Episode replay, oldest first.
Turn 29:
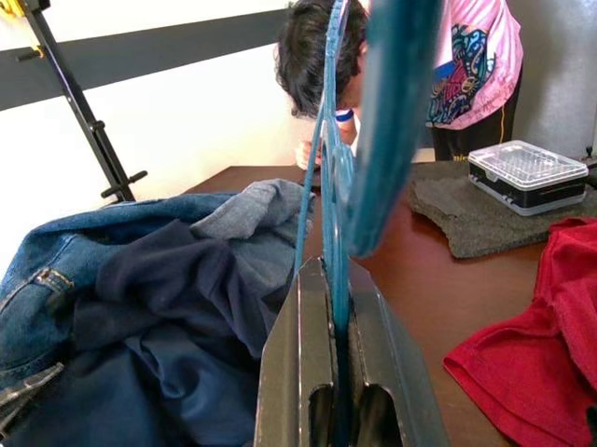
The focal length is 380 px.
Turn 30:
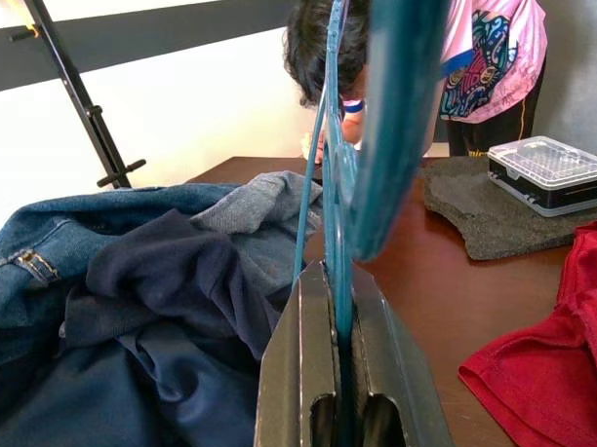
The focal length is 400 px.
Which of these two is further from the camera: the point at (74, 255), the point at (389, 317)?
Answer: The point at (74, 255).
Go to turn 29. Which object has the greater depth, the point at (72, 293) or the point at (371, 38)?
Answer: The point at (72, 293).
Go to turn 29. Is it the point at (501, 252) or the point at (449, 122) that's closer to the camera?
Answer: The point at (501, 252).
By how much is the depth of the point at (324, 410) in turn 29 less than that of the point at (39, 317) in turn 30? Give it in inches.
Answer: 6.0 inches.
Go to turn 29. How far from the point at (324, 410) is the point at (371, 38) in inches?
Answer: About 2.4 inches.
